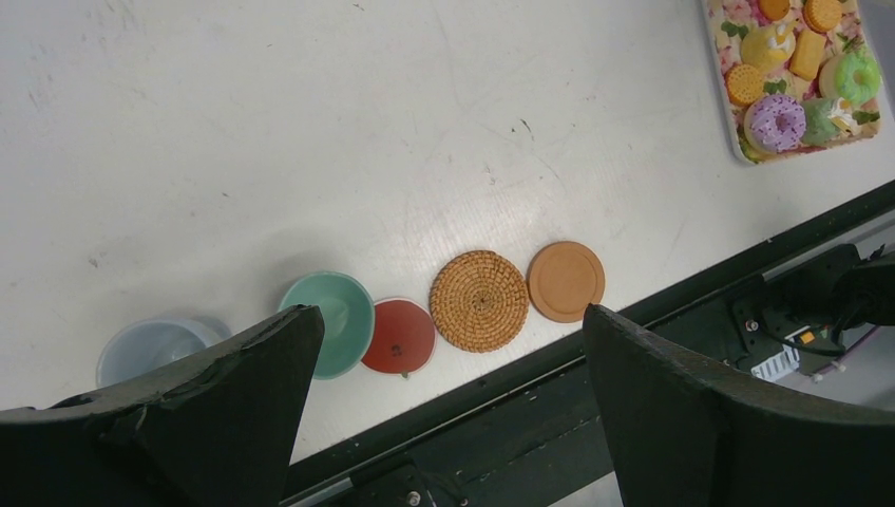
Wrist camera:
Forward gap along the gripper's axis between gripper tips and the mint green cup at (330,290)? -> 18 cm.
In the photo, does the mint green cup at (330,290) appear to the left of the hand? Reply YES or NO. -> YES.
